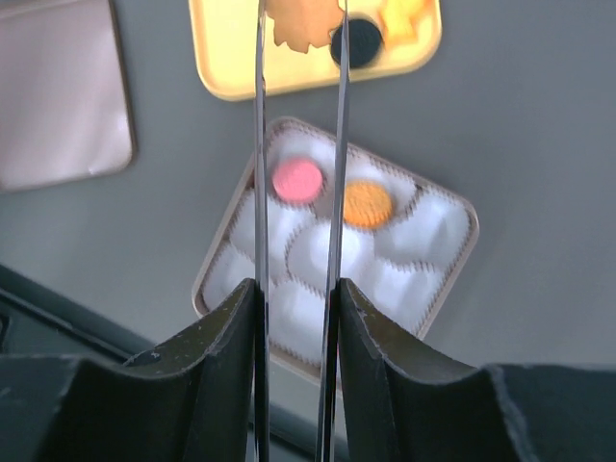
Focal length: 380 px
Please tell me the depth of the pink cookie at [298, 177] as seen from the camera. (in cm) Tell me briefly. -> 33.6 centimetres, roughly.
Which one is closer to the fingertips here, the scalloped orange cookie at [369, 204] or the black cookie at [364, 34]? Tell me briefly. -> Looks like the scalloped orange cookie.
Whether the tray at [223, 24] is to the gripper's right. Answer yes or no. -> no
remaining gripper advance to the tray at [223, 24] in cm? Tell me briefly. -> 30.3 centimetres in the pointing direction.
